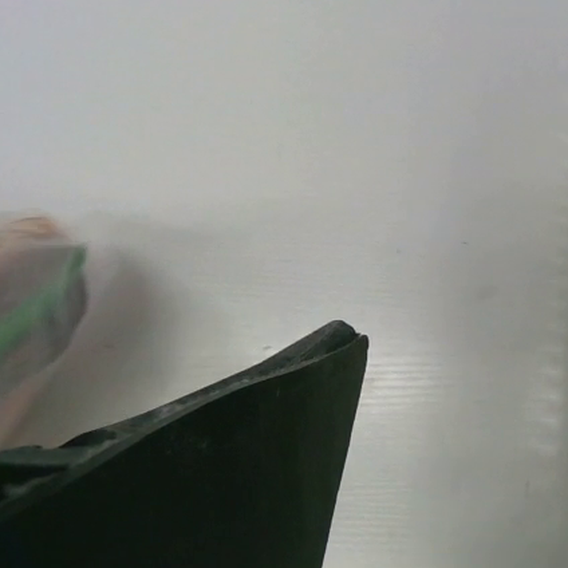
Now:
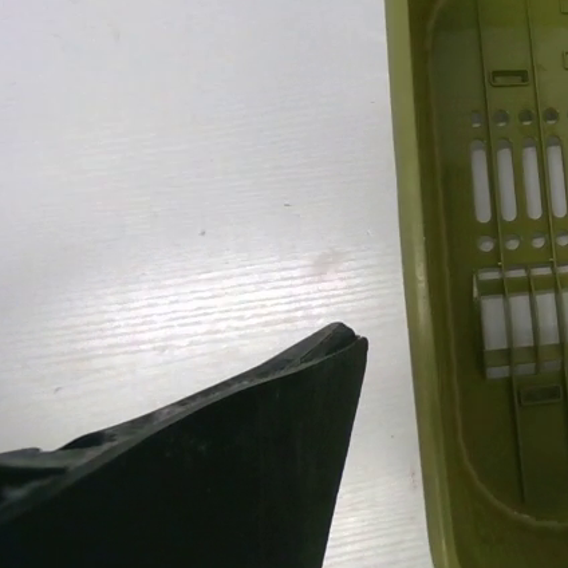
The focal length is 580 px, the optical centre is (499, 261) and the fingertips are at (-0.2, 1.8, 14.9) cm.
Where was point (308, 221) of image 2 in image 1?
[478, 260]
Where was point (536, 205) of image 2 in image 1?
out of view
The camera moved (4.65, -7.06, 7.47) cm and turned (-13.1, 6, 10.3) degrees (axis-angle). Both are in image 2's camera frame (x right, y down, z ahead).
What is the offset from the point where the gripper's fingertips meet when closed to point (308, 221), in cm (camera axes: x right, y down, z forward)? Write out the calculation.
In image 1: (478, 260)
Lens distortion: small
Without the rotation = (478, 260) rotated by (13.1, -6, -10.3) degrees = (403, 135)
Disparity in x = 403 - 308 = 95 px
Pixels from centre = 403 - 499 = -96 px
Depth = (focal length * move right - pixels from centre * move ahead) / disparity = (580 * 4.65 - (-96) * 7.47) / 95 = (2697 - (-717.12)) / 95 = 3414.12 / 95 = 35.9 cm
Right of the camera = (x - centre x) * depth / focal length = (308 - 499) * 35.9 / 580 = -11.8 cm
Down from the camera = (y - centre y) * depth / focal length = (221 - 261) * 35.9 / 580 = -2.5 cm
Offset = (right, down, depth) - fingertips = (-11.8, -2.5, 35.9) - (-0.2, 1.8, 14.9) = (-11.6, -4.3, 21.0) cm
Between the fingers? no
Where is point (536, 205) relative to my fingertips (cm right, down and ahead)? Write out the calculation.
In image 1: out of view, so can't triangulate
Estimated depth: about 35.7 cm
Right of the camera = (x - centre x) * depth / focal length = (536 - 499) * 35.7 / 580 = 2.3 cm
Down from the camera = (y - centre y) * depth / focal length = (205 - 261) * 35.7 / 580 = -3.4 cm
Offset = (right, down, depth) - fingertips = (2.3, -3.4, 35.7) - (-0.2, 1.8, 14.9) = (2.5, -5.2, 20.8) cm
Between the fingers? no
